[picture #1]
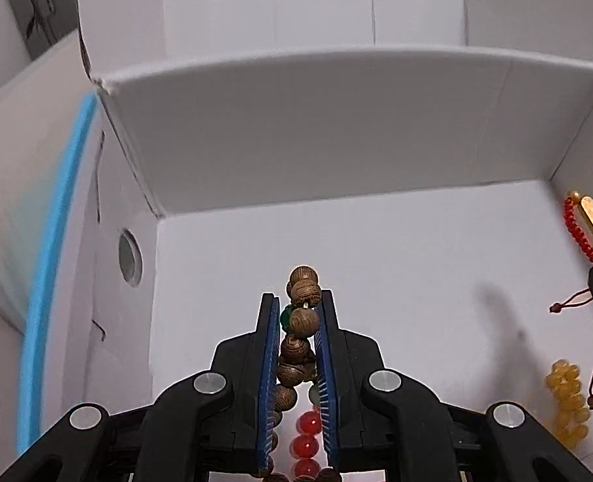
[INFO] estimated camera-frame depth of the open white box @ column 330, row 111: 21.8 centimeters.
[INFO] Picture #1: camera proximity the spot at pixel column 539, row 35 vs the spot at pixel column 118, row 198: The spot at pixel column 118, row 198.
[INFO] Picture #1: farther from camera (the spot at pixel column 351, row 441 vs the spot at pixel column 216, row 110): The spot at pixel column 216, row 110.
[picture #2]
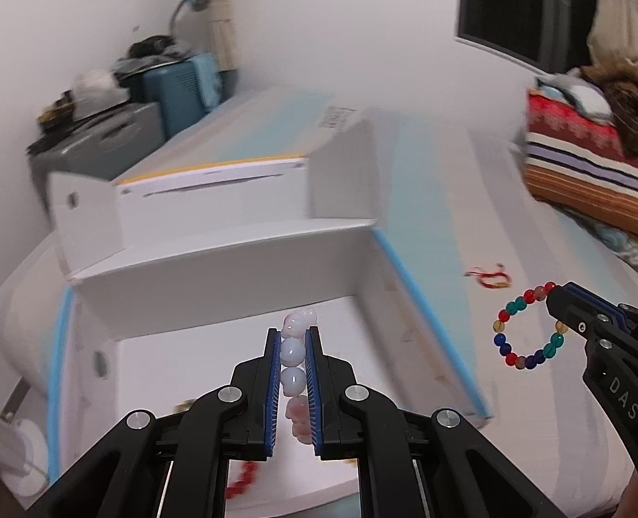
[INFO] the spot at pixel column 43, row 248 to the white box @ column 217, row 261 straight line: 45.5 centimeters.
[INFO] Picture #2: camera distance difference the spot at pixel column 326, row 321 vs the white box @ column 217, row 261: 8.3 centimeters.
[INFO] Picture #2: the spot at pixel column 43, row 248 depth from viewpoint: 39.0 centimeters.
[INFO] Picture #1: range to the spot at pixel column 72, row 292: 13.8 centimeters.
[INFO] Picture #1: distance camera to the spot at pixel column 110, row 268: 18.7 centimeters.
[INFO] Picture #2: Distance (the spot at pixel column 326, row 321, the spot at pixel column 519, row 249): 47.9 centimeters.
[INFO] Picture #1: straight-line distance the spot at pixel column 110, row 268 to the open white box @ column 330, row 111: 14.7 centimeters.
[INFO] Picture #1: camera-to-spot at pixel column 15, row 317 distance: 28.6 centimeters.
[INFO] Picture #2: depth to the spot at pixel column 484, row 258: 49.5 centimeters.
